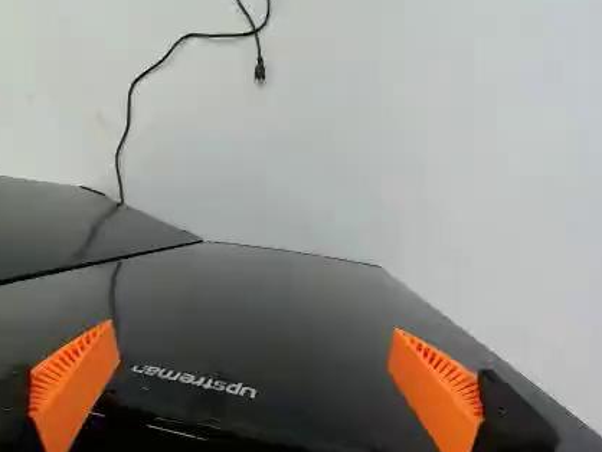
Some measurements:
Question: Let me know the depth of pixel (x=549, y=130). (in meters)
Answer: 0.921 m

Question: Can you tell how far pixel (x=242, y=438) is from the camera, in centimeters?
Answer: 14.4 cm

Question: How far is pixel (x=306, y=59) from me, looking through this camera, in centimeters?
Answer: 93.8 cm

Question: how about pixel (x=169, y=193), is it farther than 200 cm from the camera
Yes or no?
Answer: no

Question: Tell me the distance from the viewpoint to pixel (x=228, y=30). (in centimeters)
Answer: 94.4 cm

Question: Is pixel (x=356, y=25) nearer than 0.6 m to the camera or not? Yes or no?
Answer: no

